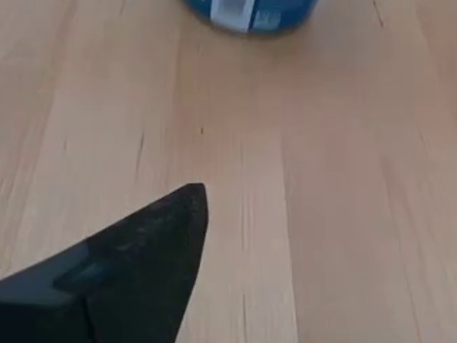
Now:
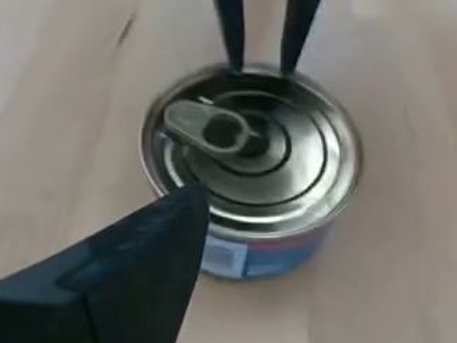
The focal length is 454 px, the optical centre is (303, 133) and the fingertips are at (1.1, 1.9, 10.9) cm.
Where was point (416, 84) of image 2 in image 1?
out of view
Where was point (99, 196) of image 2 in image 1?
[83, 51]
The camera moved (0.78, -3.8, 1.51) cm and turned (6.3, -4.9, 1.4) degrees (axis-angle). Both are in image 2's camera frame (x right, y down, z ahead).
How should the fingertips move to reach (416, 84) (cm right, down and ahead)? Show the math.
Match in image 1: out of view, so can't triangulate
Depth by eye ≈ 28.3 cm
Right of the camera = (x - centre x) · depth / focal length = (416 - 303) · 28.3 / 454 = 7.0 cm
Down from the camera = (y - centre y) · depth / focal length = (84 - 133) · 28.3 / 454 = -3.1 cm
From the fingertips = (right, down, depth) - fingertips = (7.0, -3.1, 28.3) - (1.1, 1.9, 10.9) = (5.9, -5.0, 17.4) cm
Would closing now pinch that exact spot? no
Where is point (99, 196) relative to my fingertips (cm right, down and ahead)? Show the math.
Match in image 1: (83, 51)
Lens distortion: small
Corrected for the turn = (83, 51) rotated by (-6.3, 4.9, -1.4) degrees = (130, 108)
Disparity in y = 108 - 196 = -88 px
Pixels from centre = 108 - 133 = -25 px
Depth = (focal length · move down - pixels from centre · move ahead) / disparity = (454 · (-3.8) - (-25) · 1.51) / (-88) = (-1725.2 - (-37.75)) / (-88) = -1687.45 / (-88) = 19.2 cm
Right of the camera = (x - centre x) · depth / focal length = (99 - 303) · 19.2 / 454 = -8.6 cm
Down from the camera = (y - centre y) · depth / focal length = (196 - 133) · 19.2 / 454 = 2.7 cm
From the fingertips = (right, down, depth) - fingertips = (-8.6, 2.7, 19.2) - (1.1, 1.9, 10.9) = (-9.7, 0.8, 8.3) cm
Would closing now pinch that exact spot? no
